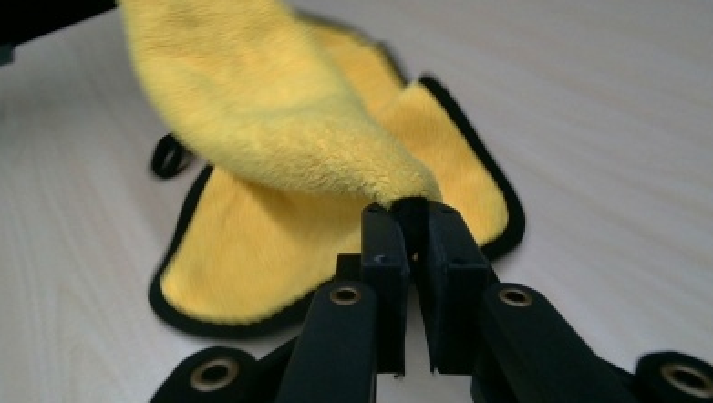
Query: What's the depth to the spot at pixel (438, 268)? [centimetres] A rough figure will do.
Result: 8 cm
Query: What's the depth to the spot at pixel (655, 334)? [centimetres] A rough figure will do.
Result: 17 cm
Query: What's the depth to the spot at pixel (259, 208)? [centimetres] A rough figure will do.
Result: 23 cm
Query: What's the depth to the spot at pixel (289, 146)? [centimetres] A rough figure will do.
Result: 14 cm
